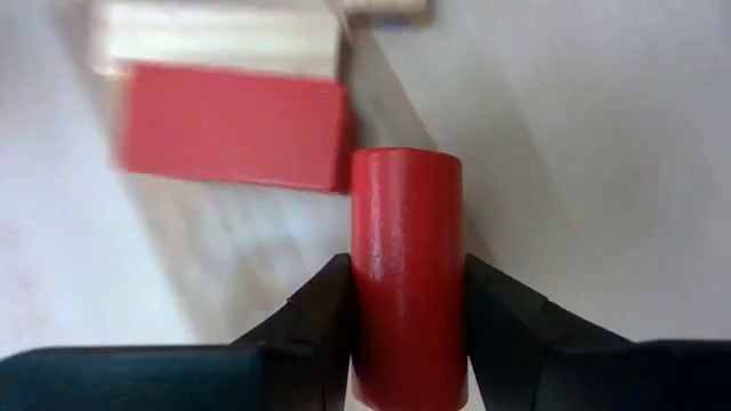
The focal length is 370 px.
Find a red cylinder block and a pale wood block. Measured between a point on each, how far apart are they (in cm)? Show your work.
Red cylinder block: at (407, 268), depth ~ 8.2 cm
Pale wood block: at (217, 37), depth ~ 11.3 cm
Difference across the image ~ 8.6 cm
Depth difference = 11.3 - 8.2 = 3.1 cm
Straight-line distance = sqrt(difference across the image**2 + depth difference**2) = sqrt(8.6**2 + 3.1**2) = 9.1 cm
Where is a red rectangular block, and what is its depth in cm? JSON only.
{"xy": [232, 126], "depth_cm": 9.8}
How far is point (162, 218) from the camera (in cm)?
12.8
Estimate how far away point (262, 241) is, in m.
0.127
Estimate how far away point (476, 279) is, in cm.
8.7
